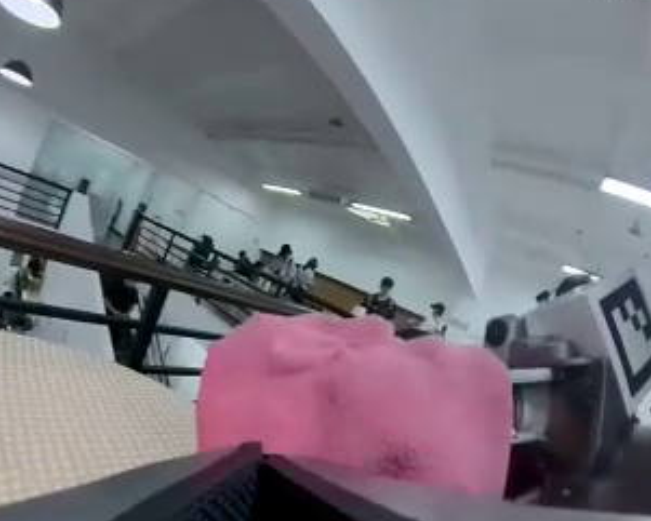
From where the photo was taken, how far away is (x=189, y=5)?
3.734m

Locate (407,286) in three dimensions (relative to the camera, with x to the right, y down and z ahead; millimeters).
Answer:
(1942, 594, 7703)

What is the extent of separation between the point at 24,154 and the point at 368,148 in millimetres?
7108

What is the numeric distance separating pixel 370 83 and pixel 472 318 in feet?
21.175

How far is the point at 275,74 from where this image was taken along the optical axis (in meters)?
4.942

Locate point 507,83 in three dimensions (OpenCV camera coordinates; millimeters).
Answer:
(2214, -2112, 3550)

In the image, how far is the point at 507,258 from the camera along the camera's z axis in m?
7.420

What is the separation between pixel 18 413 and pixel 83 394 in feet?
0.560

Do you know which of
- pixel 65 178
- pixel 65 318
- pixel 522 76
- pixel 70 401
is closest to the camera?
pixel 70 401

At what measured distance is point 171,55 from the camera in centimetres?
501.5

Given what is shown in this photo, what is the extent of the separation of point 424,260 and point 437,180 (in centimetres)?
471.1

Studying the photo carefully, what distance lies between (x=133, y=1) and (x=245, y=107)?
296.9cm

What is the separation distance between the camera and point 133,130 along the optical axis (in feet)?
21.191

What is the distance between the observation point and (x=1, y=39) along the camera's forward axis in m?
3.411

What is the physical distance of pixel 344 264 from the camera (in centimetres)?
815.9

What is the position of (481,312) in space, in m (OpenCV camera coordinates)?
(3.508, 1.108, 7.102)

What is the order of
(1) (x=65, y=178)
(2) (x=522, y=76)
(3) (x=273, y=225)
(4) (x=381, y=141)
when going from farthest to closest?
1. (3) (x=273, y=225)
2. (1) (x=65, y=178)
3. (2) (x=522, y=76)
4. (4) (x=381, y=141)

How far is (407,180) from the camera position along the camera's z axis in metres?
3.080

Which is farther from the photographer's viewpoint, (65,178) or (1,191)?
(65,178)

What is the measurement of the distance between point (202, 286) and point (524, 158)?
17.203 ft

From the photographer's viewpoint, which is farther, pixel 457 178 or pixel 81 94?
pixel 81 94

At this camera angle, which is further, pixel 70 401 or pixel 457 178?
pixel 457 178

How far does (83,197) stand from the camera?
229.48 inches
